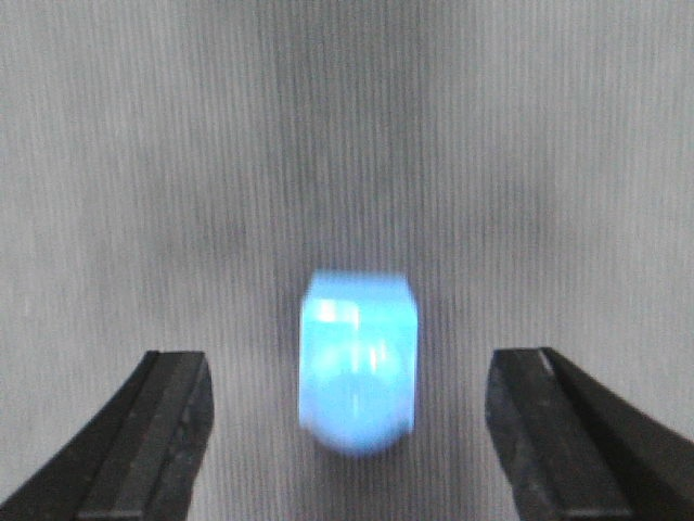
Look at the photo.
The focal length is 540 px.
[request] Which is farther from the spot the photo was taken from, pixel (42, 498) or pixel (426, 299)? Tell me briefly.
[reply] That would be pixel (426, 299).
[request] Which is farther from the spot the photo was taken from, the blurred blue block at (358, 369) or pixel (407, 94)? Tell me briefly.
[reply] That would be pixel (407, 94).
[request] Tell me how far into the scene pixel (490, 474) sits, measured from the camera. Tell me briefly.
[reply] Depth: 7.3 inches.
